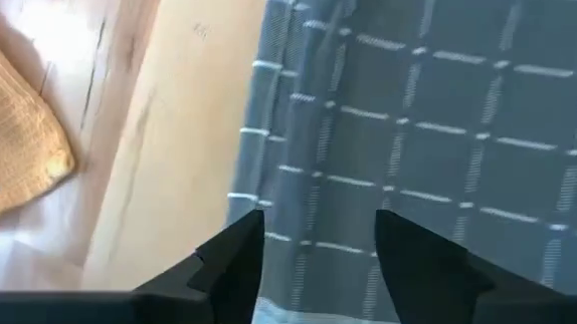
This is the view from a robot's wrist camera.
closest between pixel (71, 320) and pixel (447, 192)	pixel (71, 320)
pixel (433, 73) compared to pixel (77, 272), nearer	pixel (433, 73)
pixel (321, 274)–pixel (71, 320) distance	13 centimetres
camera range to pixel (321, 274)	16 centimetres
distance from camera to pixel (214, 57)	16 centimetres
